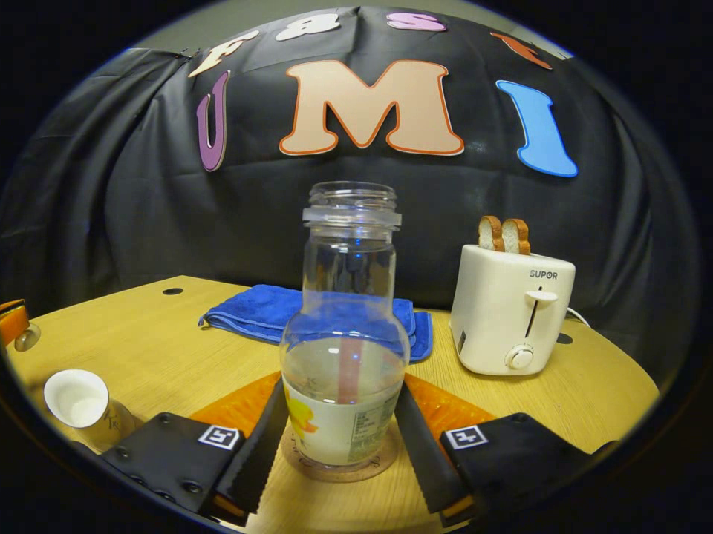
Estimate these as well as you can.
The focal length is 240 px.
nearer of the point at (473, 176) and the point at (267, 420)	The point at (267, 420).
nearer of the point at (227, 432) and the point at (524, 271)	The point at (227, 432).
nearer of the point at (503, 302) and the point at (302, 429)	The point at (302, 429).
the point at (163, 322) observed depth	31.4 cm.
